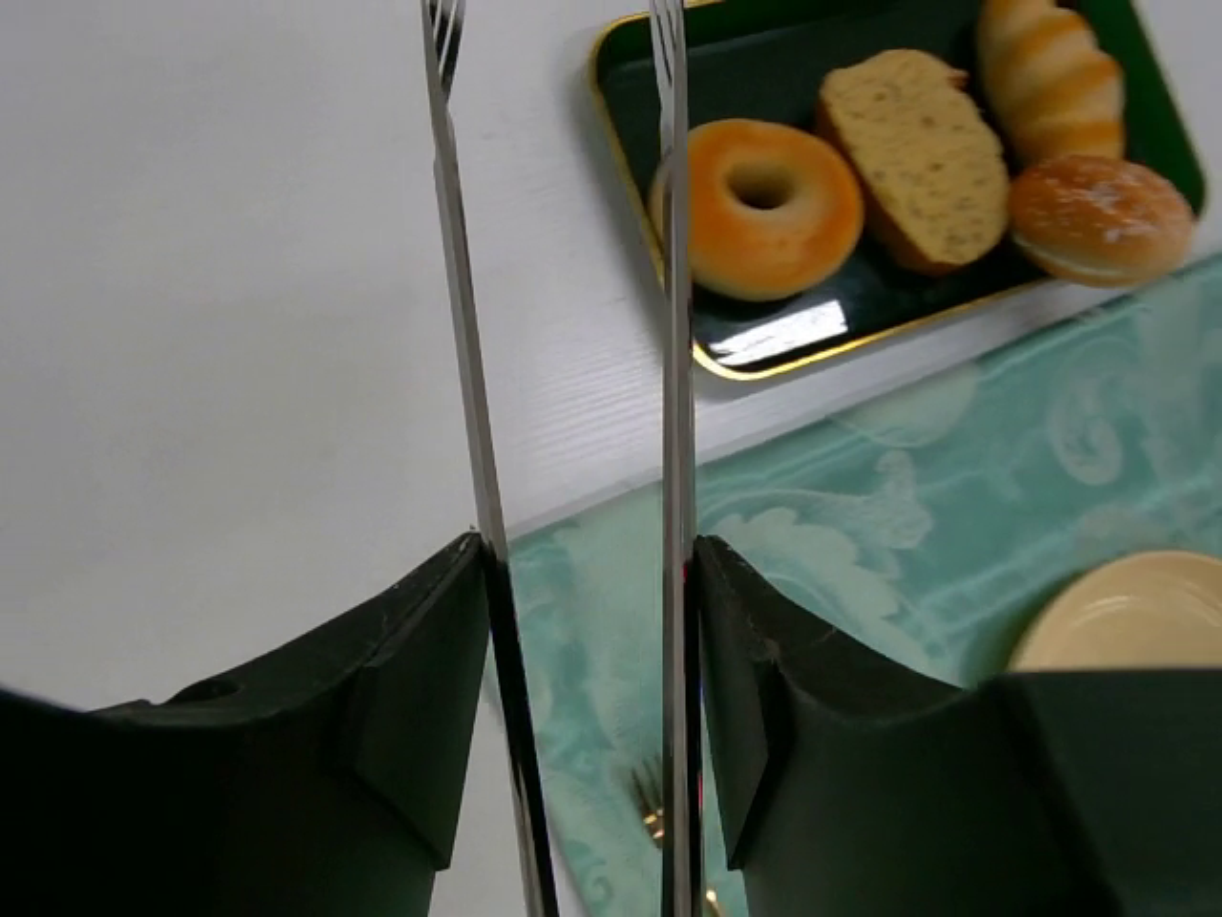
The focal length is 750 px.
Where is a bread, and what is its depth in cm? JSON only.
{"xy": [1102, 216], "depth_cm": 32.9}
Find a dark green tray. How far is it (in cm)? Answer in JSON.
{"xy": [631, 77], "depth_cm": 36.9}
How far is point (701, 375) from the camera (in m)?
0.357
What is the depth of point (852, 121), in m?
0.358
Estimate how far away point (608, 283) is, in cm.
35.3
